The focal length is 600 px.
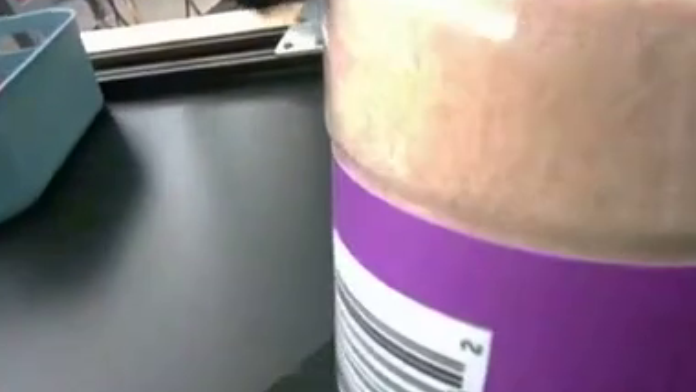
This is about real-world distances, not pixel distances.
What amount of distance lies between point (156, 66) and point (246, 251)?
284mm

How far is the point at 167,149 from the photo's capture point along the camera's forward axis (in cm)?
46.6

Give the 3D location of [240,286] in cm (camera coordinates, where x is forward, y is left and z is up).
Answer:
(32.7, 5.7, -4.9)

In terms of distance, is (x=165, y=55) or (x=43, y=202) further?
(x=165, y=55)

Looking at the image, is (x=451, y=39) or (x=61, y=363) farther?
(x=61, y=363)

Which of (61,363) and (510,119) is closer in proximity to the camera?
(510,119)

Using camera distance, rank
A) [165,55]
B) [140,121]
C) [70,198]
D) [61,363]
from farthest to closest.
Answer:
[165,55]
[140,121]
[70,198]
[61,363]

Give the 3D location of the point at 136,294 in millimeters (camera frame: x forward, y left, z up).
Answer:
(343, 116, -55)

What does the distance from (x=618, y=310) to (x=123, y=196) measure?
0.418m

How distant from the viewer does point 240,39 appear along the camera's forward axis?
574 millimetres

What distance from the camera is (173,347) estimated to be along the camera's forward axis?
303 millimetres

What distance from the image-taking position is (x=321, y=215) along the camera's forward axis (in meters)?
0.364

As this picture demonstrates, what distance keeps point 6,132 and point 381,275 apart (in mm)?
424

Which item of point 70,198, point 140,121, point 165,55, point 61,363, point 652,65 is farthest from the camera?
point 165,55

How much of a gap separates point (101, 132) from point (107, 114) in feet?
0.106

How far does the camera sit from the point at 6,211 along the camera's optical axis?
1.396ft

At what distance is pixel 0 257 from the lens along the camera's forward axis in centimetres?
40.3

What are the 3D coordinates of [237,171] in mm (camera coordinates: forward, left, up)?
(423, 74, 16)

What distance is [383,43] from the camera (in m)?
0.051

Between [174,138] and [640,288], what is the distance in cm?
45.8

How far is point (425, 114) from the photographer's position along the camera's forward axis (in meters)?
0.050

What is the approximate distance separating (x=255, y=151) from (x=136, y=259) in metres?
0.115

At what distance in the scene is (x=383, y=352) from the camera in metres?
0.063
